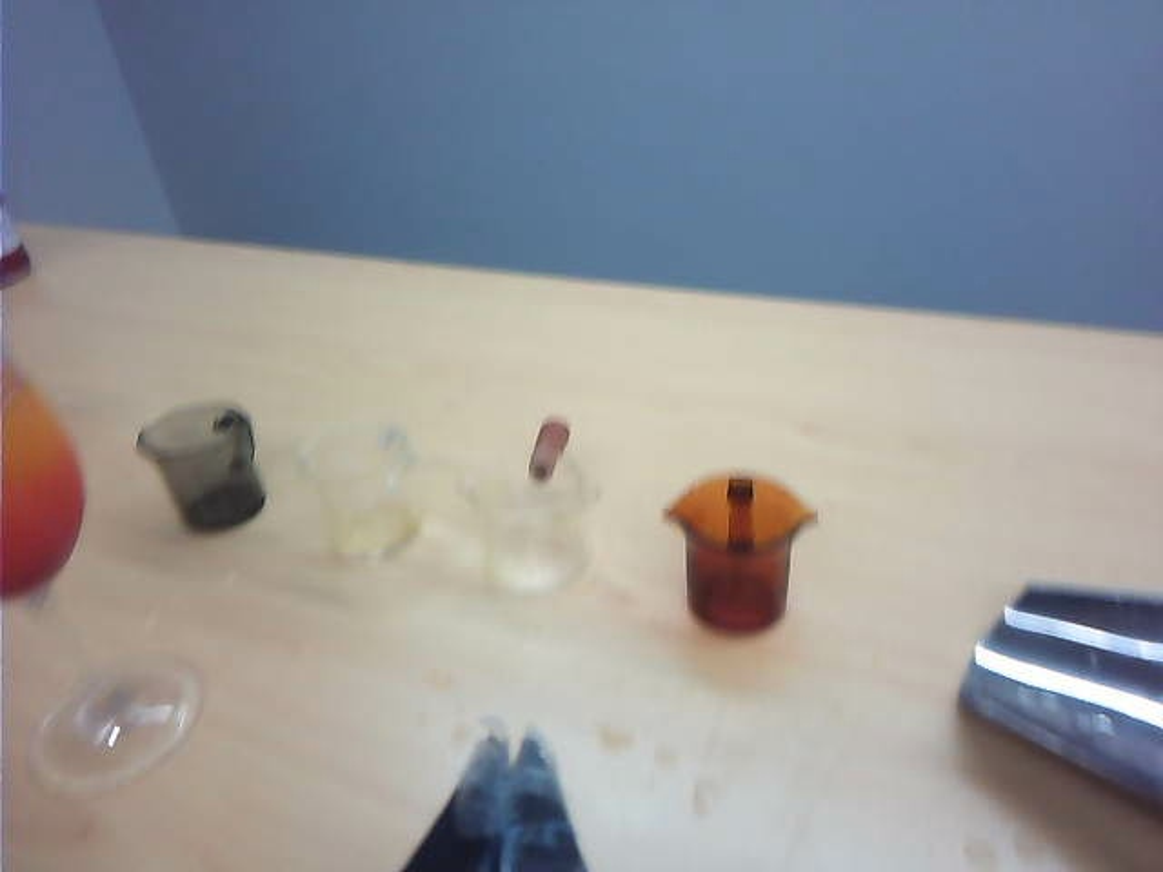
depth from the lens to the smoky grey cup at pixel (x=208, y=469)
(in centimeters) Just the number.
47.8

